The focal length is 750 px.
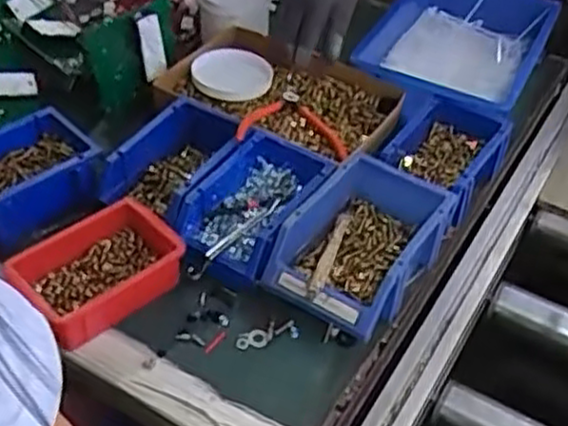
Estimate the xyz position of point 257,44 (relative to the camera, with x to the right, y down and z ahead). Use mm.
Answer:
(-35, -221, 984)

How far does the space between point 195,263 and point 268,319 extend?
0.091m

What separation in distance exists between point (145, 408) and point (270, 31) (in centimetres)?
53.6

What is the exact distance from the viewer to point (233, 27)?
3.311ft

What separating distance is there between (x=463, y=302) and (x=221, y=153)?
0.992 ft

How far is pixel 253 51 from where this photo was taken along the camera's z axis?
968 mm

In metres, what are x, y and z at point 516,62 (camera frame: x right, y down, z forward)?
(0.314, -0.204, 1.008)

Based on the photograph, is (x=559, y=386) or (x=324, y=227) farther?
(x=559, y=386)

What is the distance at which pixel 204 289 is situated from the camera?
759 mm

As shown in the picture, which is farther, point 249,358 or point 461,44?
point 461,44

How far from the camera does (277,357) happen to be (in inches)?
28.13

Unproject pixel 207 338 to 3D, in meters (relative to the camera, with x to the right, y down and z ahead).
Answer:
(-0.073, 0.120, 0.725)

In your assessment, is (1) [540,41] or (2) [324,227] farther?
(1) [540,41]

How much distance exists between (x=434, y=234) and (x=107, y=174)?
348 millimetres

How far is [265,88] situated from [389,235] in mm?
250

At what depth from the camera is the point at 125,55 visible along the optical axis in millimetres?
902

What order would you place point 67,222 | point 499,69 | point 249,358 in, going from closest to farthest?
point 249,358
point 67,222
point 499,69

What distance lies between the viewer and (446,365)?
2.471ft

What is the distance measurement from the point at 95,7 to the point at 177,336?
64.0cm

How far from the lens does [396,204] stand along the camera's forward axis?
2.644 feet

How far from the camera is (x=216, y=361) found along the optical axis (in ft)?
2.325

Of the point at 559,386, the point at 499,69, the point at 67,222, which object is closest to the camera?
the point at 67,222

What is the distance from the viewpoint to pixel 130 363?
2.287ft
